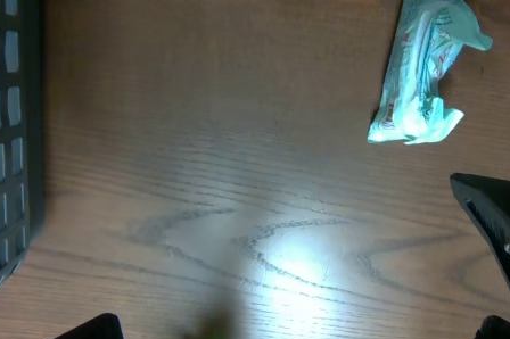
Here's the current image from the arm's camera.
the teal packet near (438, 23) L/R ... right
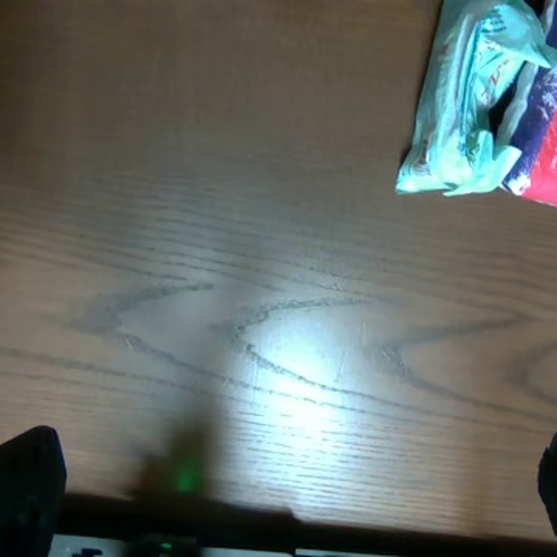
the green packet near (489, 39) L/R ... right
